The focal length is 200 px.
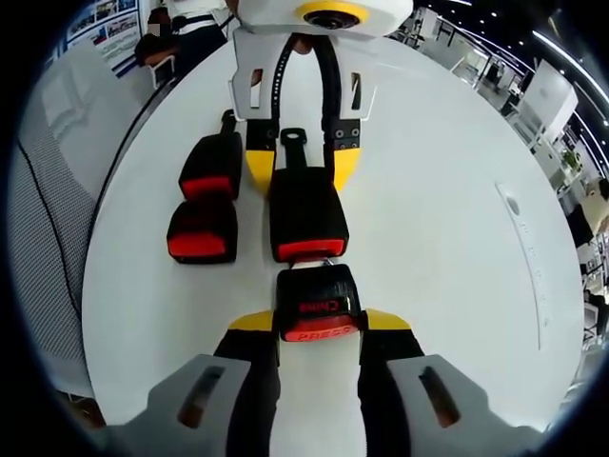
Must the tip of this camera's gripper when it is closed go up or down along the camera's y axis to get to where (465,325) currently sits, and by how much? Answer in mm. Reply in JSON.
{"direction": "down", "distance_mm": 30}

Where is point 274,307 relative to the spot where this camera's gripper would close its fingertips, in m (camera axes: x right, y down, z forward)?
(-0.030, -0.006, 0.006)

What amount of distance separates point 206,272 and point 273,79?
14.4 centimetres

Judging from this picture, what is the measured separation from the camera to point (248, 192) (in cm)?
17.3

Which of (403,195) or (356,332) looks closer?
(356,332)

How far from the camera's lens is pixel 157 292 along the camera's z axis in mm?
122

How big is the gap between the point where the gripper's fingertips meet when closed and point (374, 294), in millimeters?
48

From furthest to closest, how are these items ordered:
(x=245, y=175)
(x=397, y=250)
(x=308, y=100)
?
(x=308, y=100) → (x=245, y=175) → (x=397, y=250)

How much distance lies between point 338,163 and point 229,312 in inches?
5.37

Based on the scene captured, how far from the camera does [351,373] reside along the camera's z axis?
0.112 meters

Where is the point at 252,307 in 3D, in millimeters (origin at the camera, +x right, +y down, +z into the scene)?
(-41, 57, 129)

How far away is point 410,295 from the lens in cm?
14.3

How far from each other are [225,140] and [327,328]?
173 millimetres

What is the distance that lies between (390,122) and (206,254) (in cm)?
28.3

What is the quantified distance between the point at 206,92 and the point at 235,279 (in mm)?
341

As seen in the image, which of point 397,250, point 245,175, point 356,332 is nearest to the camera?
point 356,332

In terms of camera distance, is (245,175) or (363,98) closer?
(363,98)

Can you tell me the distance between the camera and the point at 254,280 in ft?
0.455

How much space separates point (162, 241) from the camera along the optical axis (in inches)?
5.64

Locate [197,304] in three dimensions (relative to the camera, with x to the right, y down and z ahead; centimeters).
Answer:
(-8.4, 5.7, 12.5)

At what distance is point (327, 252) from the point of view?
0.135 meters

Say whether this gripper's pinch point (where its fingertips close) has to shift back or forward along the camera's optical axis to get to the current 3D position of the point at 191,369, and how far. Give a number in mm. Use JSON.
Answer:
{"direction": "back", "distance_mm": 77}

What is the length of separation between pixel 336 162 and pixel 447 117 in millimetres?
346

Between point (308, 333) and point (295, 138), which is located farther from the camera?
point (295, 138)

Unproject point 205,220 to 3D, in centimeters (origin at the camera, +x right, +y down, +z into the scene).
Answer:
(-7.2, -0.4, 12.4)

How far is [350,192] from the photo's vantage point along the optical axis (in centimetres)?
18.4

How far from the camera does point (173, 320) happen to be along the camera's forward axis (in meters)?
0.115
